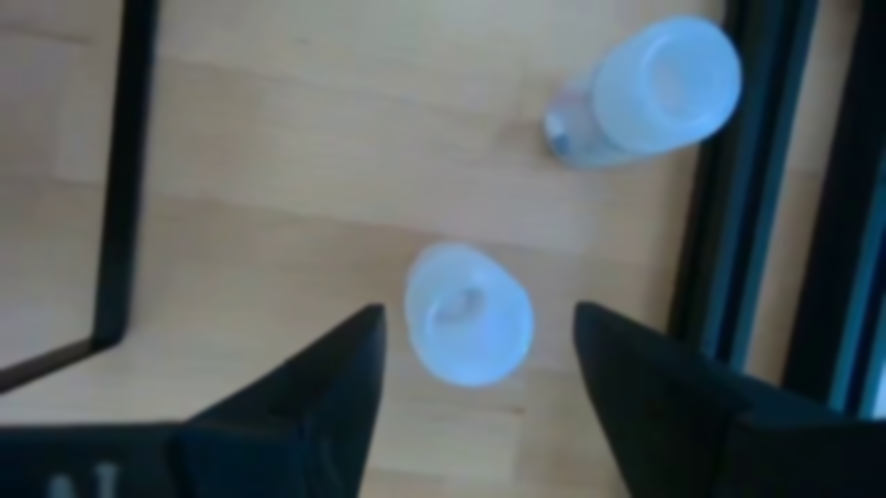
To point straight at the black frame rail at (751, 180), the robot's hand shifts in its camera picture up.
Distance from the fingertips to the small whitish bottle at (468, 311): 0.010 meters.
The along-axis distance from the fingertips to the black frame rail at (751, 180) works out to 0.068 meters.
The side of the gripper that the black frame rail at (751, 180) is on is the right.
